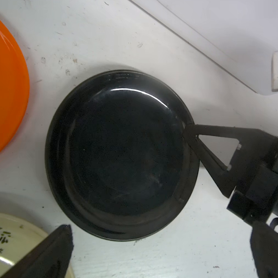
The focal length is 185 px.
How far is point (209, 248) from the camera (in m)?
0.221
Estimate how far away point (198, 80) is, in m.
0.268
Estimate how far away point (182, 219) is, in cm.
21.1
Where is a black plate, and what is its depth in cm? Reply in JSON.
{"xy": [120, 154], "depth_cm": 18.5}
